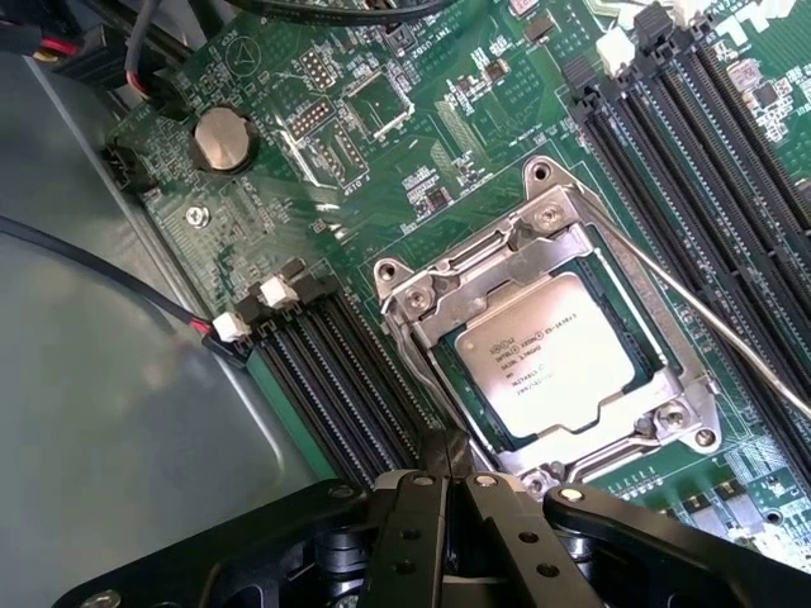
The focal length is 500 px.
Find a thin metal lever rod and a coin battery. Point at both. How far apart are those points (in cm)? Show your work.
Thin metal lever rod: pixel (696, 300), depth ~ 13.9 cm
Coin battery: pixel (222, 137), depth ~ 16.2 cm
Gap in the image plane ~ 15.1 cm
Depth gap = 16.2 - 13.9 = 2.3 cm
Distance = sqrt(gap in the image plane**2 + depth gap**2) = sqrt(15.1**2 + 2.3**2) = 15.3 cm
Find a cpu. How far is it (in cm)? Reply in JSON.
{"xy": [551, 356], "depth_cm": 14.8}
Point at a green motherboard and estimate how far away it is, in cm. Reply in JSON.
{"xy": [285, 190], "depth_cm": 16.5}
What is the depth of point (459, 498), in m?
0.115
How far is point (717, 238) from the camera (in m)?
0.138
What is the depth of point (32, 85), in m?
0.163
